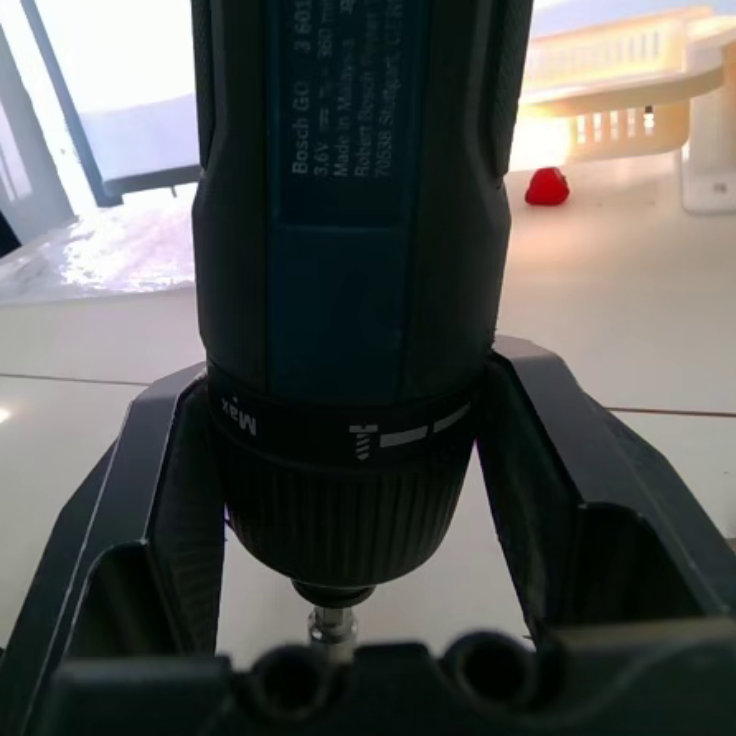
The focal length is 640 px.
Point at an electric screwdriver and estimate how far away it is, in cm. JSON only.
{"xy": [360, 66], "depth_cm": 6.0}
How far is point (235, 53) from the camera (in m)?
0.063
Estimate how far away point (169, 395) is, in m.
0.083
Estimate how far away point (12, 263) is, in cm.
76.0
